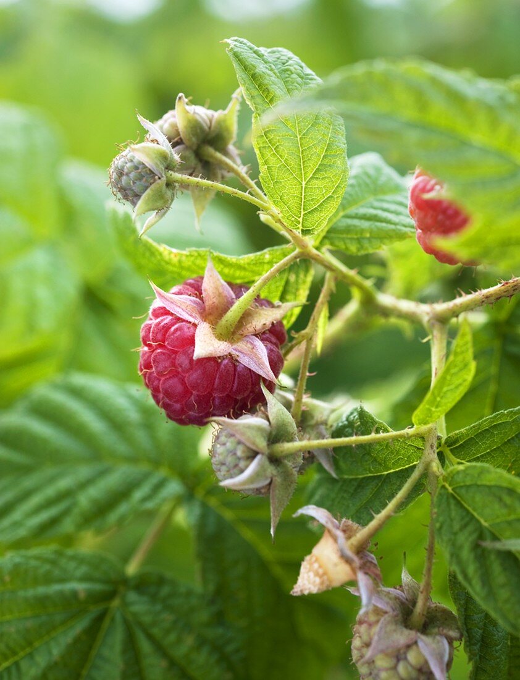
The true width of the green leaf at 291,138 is 0.013 m.
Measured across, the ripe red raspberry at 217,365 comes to 0.021 m.
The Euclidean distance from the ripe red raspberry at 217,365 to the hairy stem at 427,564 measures 0.040 m.
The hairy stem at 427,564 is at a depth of 0.153 m.
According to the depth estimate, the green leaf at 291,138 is 0.166 m from the camera.
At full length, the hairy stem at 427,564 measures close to 0.021 m.
